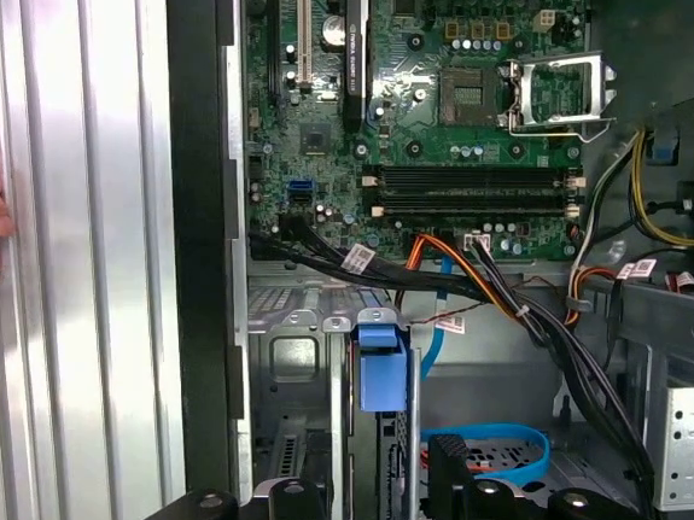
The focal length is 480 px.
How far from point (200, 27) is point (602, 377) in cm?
28.0

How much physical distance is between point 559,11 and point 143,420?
43.7 centimetres

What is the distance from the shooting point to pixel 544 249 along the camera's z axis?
358 mm

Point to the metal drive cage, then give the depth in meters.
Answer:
(285, 360), 0.368 meters

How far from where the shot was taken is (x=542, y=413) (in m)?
0.386

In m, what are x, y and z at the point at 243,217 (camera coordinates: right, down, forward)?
(-0.042, -0.017, 0.196)

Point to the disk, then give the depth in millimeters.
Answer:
(379,453), 223 millimeters

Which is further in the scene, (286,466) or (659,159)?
(659,159)

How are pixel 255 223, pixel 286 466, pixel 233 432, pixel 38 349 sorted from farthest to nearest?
1. pixel 38 349
2. pixel 255 223
3. pixel 286 466
4. pixel 233 432

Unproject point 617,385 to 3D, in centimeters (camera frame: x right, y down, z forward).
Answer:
(21.3, 9.9, 37.0)

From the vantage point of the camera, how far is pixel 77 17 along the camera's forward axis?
34.8cm

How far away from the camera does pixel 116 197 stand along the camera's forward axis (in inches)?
14.10

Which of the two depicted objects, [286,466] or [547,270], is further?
[547,270]

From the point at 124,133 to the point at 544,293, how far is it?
34.1 cm

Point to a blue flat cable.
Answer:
[500,431]

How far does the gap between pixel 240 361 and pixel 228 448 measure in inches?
1.43

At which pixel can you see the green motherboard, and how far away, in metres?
(452, 110), 0.345 metres

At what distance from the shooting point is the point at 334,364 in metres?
0.216

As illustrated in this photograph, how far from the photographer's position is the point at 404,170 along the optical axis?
34.2 cm

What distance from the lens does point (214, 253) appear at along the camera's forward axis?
19.0 centimetres

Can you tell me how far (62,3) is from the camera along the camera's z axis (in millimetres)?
347
